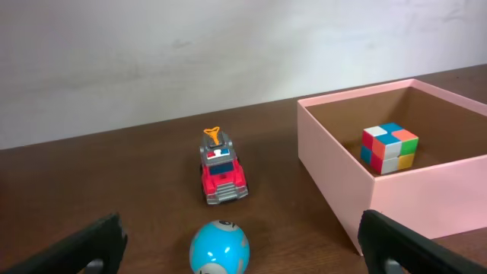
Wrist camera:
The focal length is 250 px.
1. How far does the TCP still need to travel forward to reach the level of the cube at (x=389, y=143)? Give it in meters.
0.222 m
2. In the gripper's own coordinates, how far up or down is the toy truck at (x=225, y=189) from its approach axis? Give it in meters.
down: 0.133 m
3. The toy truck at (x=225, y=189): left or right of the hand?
left
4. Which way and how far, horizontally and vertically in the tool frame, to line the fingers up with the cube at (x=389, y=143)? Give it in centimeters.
right: 19.6 cm, down: 7.9 cm
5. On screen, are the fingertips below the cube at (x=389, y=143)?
yes
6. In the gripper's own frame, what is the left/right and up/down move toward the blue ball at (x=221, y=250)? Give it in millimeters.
left: 20 mm, down: 119 mm
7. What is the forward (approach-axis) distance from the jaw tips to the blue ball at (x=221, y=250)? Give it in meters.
0.086 m
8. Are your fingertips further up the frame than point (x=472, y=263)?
yes
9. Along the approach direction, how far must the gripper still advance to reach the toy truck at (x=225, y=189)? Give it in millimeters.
193 mm
